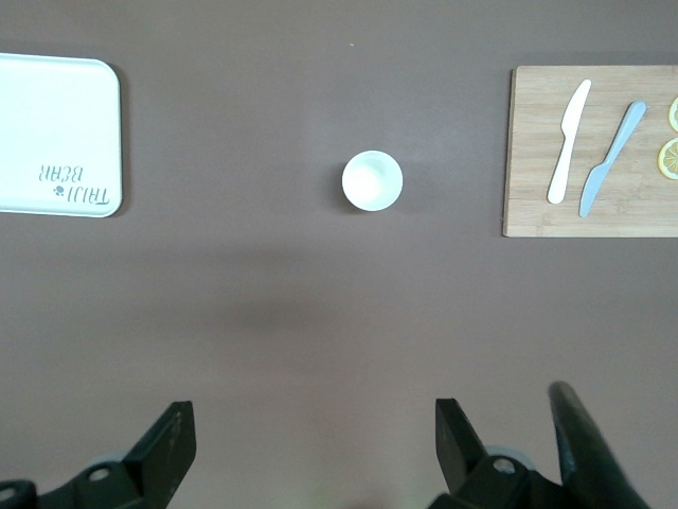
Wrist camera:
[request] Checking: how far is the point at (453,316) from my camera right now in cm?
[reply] Approx. 63.2 cm.
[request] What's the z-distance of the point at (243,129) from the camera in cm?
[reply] Approx. 59.2 cm.
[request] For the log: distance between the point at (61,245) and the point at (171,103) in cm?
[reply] Approx. 27.4 cm.
